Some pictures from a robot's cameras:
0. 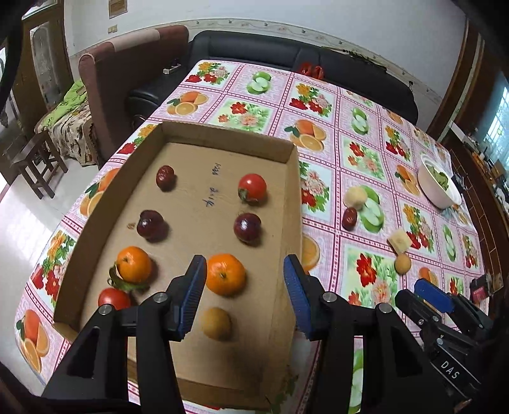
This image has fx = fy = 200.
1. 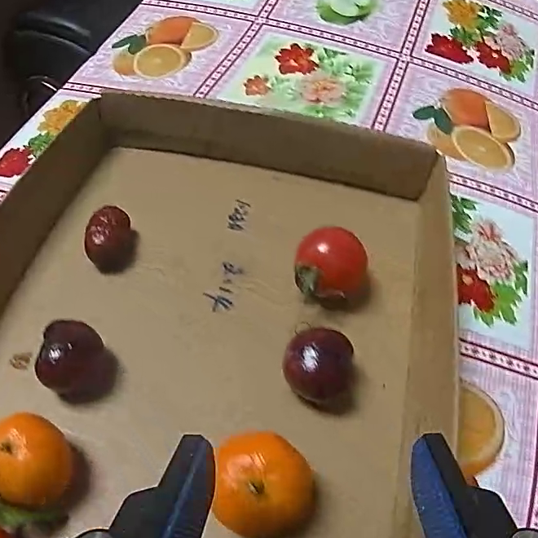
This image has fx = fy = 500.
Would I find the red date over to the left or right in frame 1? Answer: left
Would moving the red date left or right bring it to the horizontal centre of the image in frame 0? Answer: right
